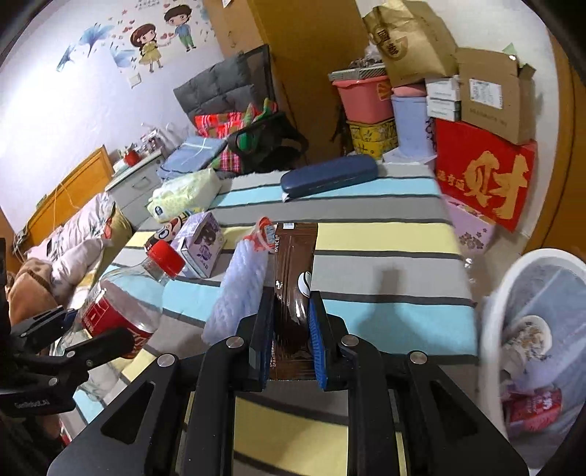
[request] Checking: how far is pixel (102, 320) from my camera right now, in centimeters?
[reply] Around 10.3 cm.
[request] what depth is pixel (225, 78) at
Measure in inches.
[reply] About 24.3 in.
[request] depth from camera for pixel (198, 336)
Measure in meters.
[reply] 0.190 m.
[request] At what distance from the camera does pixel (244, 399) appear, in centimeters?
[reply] Close to 13.6 cm.
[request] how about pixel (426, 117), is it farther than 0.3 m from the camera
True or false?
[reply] True.
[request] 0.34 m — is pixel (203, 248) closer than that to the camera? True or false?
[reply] True.
